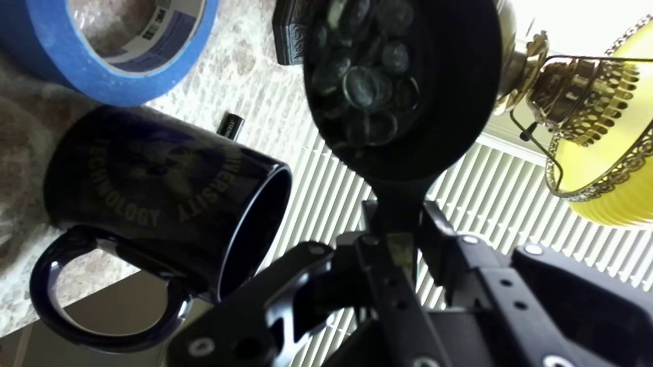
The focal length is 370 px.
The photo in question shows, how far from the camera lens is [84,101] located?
0.582 ft

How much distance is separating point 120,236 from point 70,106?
0.063 metres

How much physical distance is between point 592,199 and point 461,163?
13.57 inches

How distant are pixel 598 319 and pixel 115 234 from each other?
187 mm

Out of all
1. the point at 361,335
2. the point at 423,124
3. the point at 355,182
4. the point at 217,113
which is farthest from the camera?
the point at 355,182

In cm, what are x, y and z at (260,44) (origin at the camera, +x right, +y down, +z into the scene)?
(-6.0, -12.3, 32.7)

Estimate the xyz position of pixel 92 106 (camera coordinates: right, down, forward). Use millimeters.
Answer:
(-115, -38, 182)

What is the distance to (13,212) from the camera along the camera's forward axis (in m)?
0.166

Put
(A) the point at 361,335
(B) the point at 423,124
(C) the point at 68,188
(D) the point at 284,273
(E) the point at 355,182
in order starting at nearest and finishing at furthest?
(A) the point at 361,335, (D) the point at 284,273, (B) the point at 423,124, (C) the point at 68,188, (E) the point at 355,182

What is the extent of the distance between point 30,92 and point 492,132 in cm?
62.6

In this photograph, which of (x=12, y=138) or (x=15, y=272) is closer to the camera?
(x=12, y=138)

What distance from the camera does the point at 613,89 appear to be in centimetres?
30.3

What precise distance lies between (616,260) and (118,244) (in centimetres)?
73.3

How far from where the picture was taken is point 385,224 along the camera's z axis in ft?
0.501

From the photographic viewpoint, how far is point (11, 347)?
2.829 ft

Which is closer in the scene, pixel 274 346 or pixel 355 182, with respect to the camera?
pixel 274 346

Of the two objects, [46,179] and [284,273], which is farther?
[46,179]

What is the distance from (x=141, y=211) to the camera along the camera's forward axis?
0.165m

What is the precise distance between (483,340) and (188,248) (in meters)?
0.124

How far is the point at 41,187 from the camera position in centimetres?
17.3

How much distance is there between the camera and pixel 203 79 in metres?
0.265

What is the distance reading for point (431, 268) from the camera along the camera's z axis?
0.486 feet

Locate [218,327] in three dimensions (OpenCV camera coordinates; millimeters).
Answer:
(-26, 33, 87)
